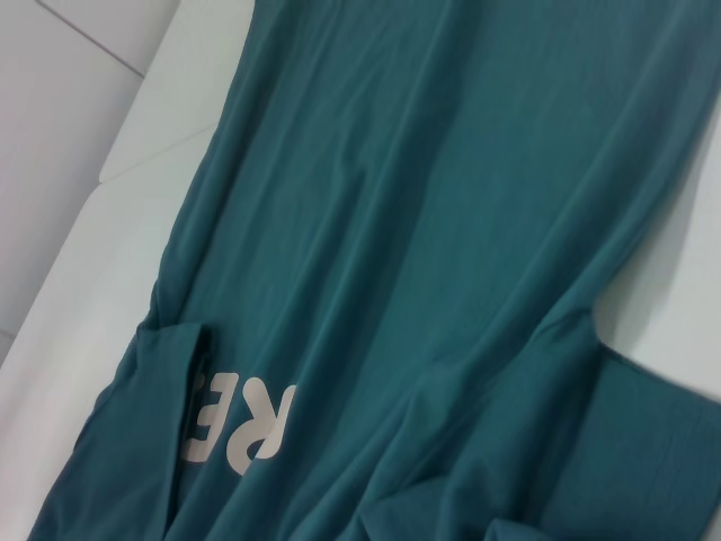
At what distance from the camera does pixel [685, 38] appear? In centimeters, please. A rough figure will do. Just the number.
28
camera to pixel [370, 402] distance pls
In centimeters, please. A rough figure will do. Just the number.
31
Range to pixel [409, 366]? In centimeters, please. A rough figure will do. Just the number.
30
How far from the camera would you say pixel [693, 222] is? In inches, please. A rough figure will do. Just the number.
10
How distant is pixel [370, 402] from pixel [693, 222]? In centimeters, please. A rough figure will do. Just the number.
15
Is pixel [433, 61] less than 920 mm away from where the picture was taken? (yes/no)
Yes.
